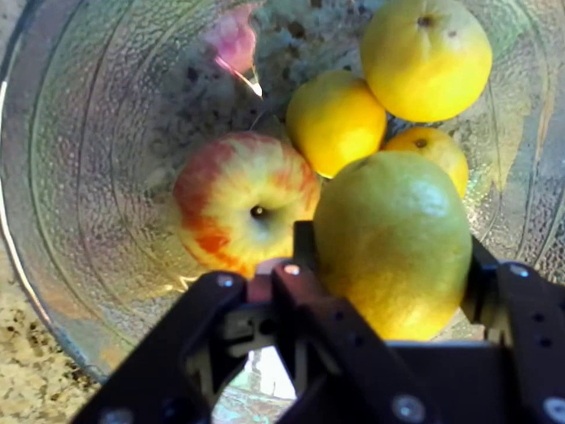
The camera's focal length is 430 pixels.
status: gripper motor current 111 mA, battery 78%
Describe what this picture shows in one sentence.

A black gripper holds a yellow-green fruit over a clear textured bowl containing a red and yellow apple and several yellow-orange fruits.

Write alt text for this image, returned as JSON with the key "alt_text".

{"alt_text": "View from above of a dark gripper grasping a yellow-green fruit above a clear bowl of fruit on a speckled surface"}

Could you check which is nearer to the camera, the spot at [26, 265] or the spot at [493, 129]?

The spot at [26, 265].

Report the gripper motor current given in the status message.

111 mA

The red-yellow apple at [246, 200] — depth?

Roughly 22.0 cm.

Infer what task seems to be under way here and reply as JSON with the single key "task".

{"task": "picking up or placing a piece of fruit in a clear bowl with a gripper"}

